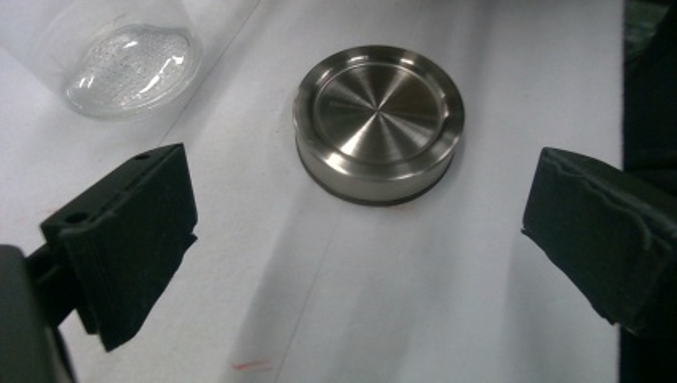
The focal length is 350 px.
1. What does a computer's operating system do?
It manages the computer's hardware and lets other programs run on it.
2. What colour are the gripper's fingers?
Black or very dark grey
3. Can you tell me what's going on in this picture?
Two dark gripper fingers are spread open over a pale surface, with a round metal object between them and a clear container near the top left corner.
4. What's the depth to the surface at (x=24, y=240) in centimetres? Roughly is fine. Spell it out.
Fourteen centimetres
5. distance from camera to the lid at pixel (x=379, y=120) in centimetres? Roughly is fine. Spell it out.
Fifteen centimetres
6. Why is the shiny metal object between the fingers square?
It isn't square; the metal object is round.
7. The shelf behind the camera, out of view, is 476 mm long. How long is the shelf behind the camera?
476 mm
